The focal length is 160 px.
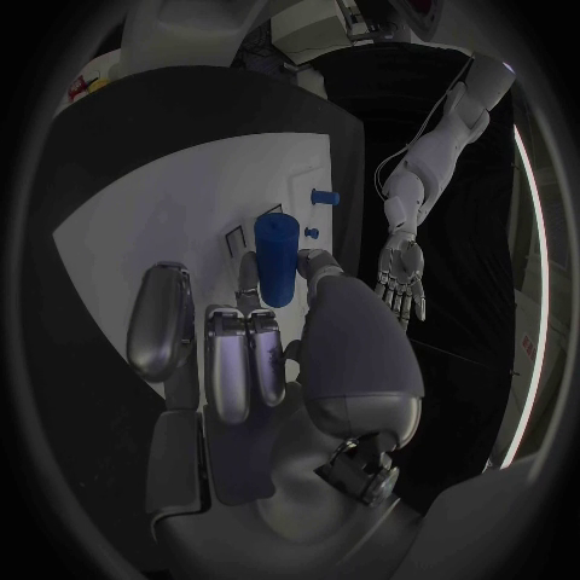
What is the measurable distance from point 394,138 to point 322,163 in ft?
3.393

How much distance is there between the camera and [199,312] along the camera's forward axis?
13.7 centimetres

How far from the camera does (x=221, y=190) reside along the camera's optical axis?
13.0 centimetres

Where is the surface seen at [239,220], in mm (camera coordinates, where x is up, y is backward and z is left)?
(55, -154, 46)

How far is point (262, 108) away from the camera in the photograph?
141 millimetres

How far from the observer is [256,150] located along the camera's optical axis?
0.490ft

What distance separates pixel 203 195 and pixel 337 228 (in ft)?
1.097

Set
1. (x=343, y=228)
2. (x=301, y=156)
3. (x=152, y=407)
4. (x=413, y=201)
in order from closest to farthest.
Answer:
1. (x=152, y=407)
2. (x=301, y=156)
3. (x=413, y=201)
4. (x=343, y=228)

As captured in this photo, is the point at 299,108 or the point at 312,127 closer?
the point at 299,108

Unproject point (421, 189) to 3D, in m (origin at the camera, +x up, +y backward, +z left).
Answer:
(0.170, -0.249, -0.287)

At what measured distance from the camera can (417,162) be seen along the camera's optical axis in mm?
254

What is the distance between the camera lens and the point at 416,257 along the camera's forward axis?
0.817 feet

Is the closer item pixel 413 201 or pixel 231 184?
pixel 231 184

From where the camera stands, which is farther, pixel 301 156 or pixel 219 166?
pixel 301 156

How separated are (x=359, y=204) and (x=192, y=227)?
1.920ft

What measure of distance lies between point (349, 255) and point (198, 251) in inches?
19.63

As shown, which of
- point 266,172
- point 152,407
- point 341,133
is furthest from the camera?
point 341,133

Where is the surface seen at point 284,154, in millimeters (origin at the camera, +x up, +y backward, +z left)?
(139, -183, 1)

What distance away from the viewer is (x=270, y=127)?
156 mm

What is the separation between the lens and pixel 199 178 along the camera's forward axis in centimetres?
11.1

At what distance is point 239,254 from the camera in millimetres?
151

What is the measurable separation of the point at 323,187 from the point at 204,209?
22.5 cm

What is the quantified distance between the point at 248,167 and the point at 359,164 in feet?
1.690
